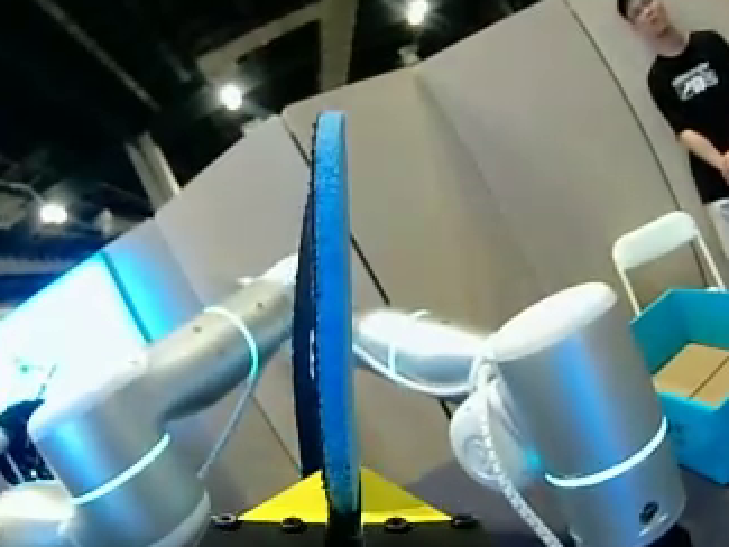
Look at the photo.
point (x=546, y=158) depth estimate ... 1.94 m
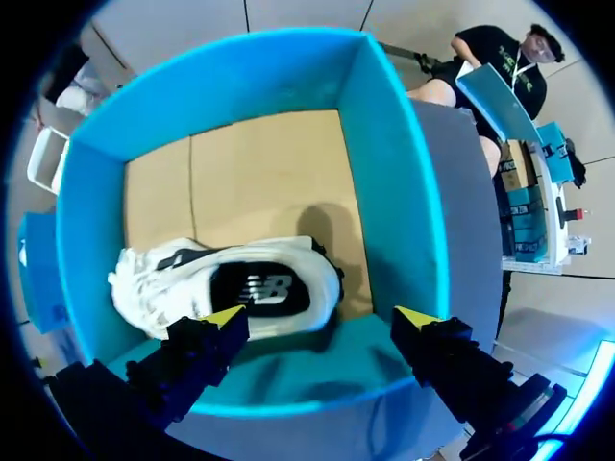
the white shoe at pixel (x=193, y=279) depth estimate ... 0.12 m
